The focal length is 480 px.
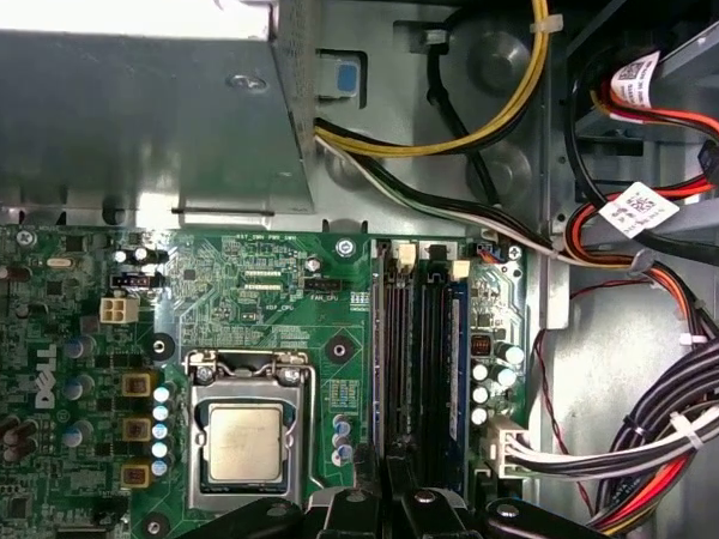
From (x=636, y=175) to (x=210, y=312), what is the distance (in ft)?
0.648

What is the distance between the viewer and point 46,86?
0.075 metres

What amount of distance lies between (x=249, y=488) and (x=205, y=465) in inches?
0.80

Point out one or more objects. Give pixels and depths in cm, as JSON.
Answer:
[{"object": "metal power supply box", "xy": [125, 116], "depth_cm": 8.9}]

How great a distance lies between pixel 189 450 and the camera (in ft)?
0.620

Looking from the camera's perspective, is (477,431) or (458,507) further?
(477,431)

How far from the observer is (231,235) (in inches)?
7.85

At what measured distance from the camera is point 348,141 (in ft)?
0.602

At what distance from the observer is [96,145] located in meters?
0.109

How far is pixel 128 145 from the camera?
4.27 inches

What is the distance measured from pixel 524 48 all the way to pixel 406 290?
0.126 m

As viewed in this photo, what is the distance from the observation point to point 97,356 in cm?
19.3

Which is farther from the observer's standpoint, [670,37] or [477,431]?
[477,431]

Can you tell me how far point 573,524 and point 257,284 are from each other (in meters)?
0.143

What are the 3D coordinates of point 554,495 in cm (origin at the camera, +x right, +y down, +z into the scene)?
(8.9, 10.3, 21.4)

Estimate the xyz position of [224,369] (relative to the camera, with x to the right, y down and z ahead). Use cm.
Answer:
(-5.6, 4.1, 19.4)

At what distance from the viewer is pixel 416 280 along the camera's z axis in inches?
7.72
